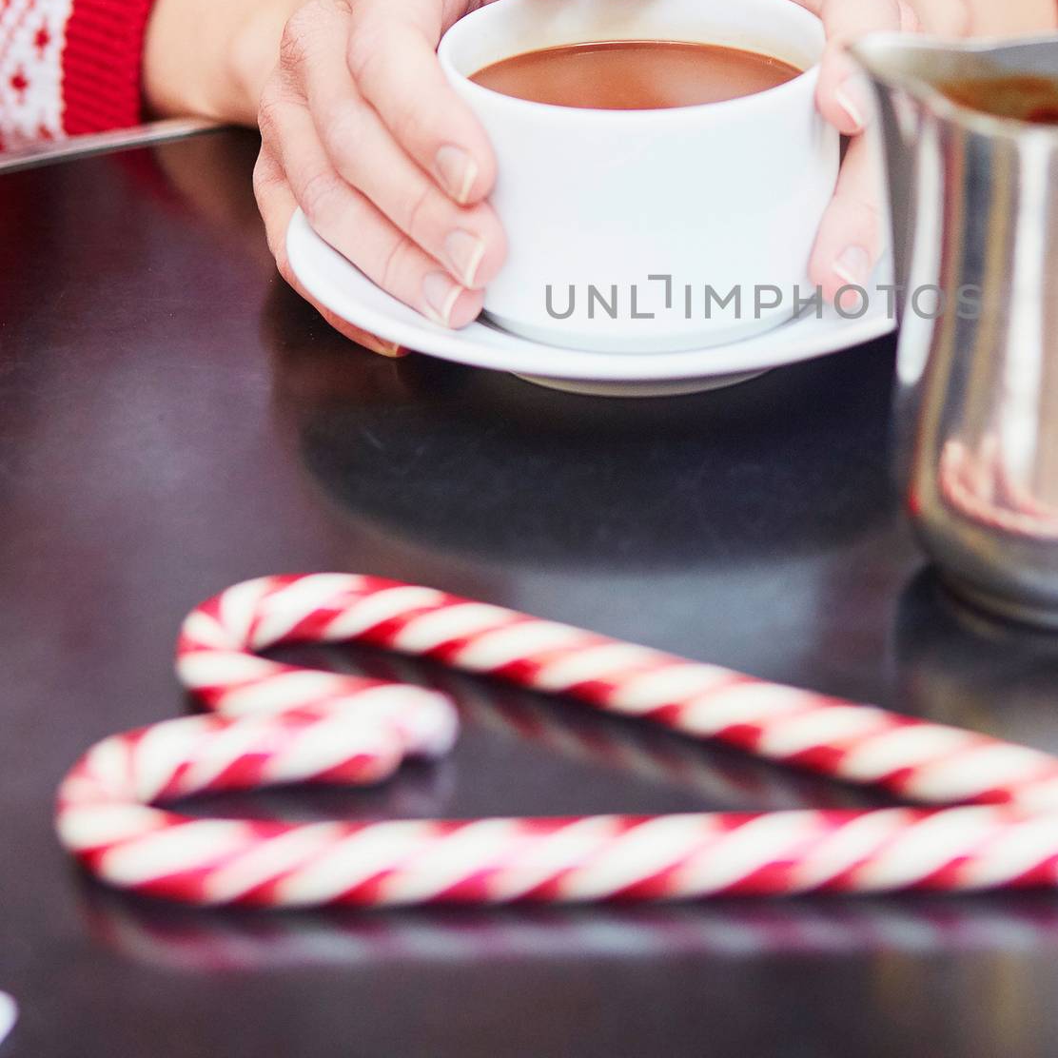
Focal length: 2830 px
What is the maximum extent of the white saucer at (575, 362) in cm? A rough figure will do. ~12 centimeters
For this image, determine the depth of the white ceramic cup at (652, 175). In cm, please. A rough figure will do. ~56 centimeters
